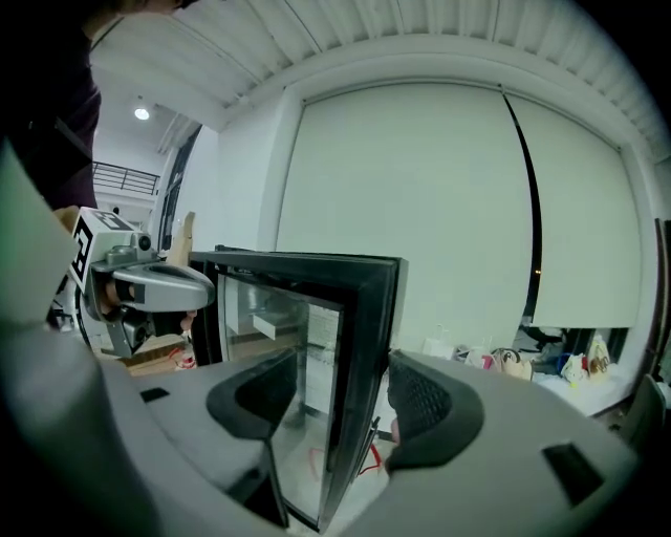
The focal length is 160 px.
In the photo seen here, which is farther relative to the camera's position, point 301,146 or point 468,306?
point 301,146

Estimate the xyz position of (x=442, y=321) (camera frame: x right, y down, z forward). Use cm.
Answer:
(60.2, 29.4, 80.0)

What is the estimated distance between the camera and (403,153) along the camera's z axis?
82.3cm

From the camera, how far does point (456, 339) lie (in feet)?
2.52

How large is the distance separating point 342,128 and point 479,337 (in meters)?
1.70

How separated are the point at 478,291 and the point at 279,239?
1.35 metres

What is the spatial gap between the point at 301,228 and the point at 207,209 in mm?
1227

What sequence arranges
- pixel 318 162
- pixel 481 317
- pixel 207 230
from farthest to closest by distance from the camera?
pixel 207 230, pixel 318 162, pixel 481 317

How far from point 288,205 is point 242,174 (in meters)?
0.54

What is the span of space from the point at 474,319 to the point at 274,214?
4.870 feet

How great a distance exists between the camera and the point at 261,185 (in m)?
0.96

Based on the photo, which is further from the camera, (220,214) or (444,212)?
(220,214)

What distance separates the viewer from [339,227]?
973 mm

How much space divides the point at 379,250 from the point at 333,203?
418 millimetres

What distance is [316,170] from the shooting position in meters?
1.02

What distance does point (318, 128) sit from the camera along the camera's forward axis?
1.01 m

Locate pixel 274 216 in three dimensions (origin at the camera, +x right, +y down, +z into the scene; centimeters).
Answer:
(-47.3, -39.6, 107.4)

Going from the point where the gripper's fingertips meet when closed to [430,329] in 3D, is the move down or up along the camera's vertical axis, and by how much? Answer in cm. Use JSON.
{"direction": "down", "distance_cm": 29.1}

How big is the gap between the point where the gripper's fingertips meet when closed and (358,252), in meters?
0.86

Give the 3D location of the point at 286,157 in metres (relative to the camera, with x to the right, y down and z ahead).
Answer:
(-0.416, -0.900, 1.072)

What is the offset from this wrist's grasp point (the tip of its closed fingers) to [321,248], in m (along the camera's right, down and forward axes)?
(-0.107, -0.200, 0.907)

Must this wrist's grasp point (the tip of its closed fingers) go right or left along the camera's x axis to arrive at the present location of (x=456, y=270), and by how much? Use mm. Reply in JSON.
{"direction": "right", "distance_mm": 669}

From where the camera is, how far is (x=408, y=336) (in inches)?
33.77

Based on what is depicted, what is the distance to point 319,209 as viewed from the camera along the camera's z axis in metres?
1.01

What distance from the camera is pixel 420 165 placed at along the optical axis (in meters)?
0.79

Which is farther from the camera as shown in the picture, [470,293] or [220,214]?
[220,214]

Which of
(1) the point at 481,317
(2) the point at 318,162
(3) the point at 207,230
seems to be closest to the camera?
(1) the point at 481,317
